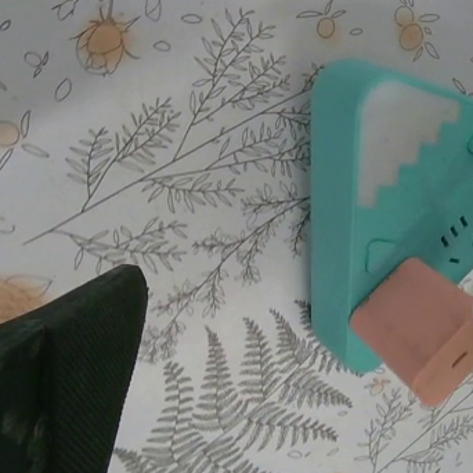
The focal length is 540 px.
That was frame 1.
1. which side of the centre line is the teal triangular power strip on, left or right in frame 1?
Right
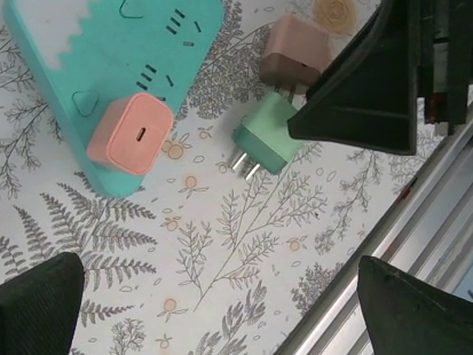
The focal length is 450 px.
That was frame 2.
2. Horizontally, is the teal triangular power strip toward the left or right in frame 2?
Left
